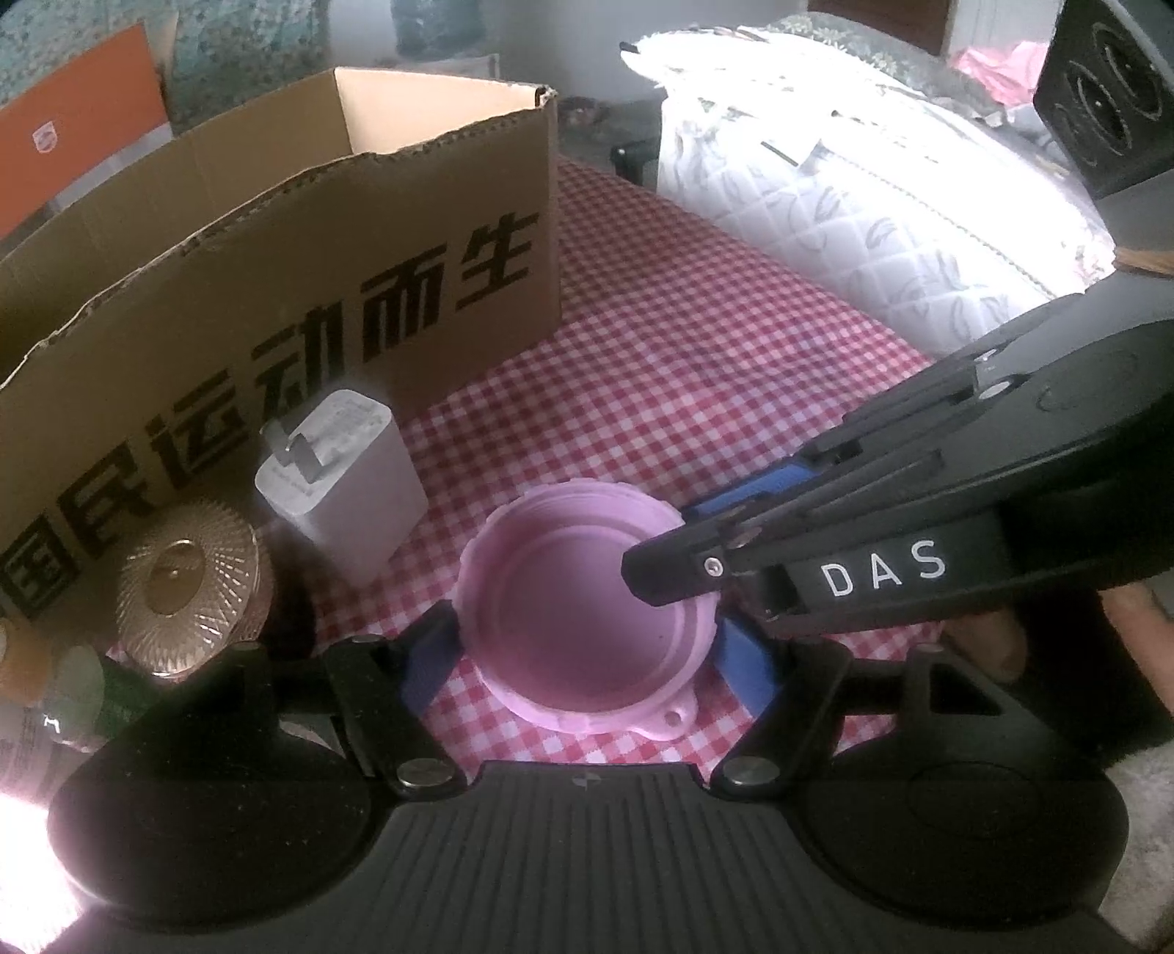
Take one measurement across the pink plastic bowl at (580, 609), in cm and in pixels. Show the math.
True size ~ 7.0 cm
Edge pixels: (454, 586), (716, 628)
Apparent size = sqrt((716 - 454)**2 + (628 - 586)**2) = 265 px
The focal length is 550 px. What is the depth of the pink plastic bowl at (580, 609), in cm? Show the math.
Distance from the camera = focal length * true size / apparent size = 550 * 7.0 / 265 = 14.5 cm
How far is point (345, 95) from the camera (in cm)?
24.5
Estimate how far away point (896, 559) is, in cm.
6.5
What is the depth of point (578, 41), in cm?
146.7
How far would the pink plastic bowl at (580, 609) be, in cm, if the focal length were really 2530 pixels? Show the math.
Distance from the camera = focal length * true size / apparent size = 2530 * 7.0 / 265 = 66.8 cm
